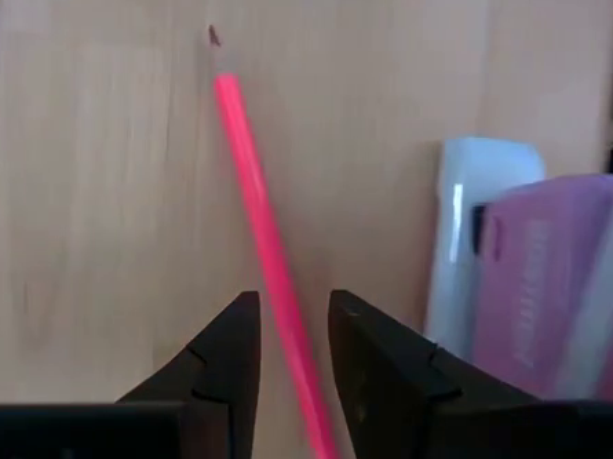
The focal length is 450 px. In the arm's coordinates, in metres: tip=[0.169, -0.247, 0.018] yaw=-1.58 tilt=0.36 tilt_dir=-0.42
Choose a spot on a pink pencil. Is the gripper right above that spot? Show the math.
Pink pencil: at (278, 283)
Where the gripper would land: (273, 301)
Error right in the image ≈ 0.002 m
Error up in the image ≈ 0.006 m
Image right, in the arm's axes = (cos(yaw), sin(yaw)) = (cos(-1.58), sin(-1.58)) = (-0.009, -1.000)
Image up, in the arm's axes = (-sin(yaw), cos(yaw)) = (1.000, -0.009)
Move = error right × image right + error up × image up = 0.002 × (-0.009, -1.000) + 0.006 × (1.000, -0.009) = (0.006, -0.002) m
New position = tip + move = (0.169, -0.247) + (0.006, -0.002) = (0.175, -0.249) m
Length of the move = √(0.006² + (-0.002)²) = 0.006 m
Lined up (within 0.02 m)? 0.006 < 0.02, so yes
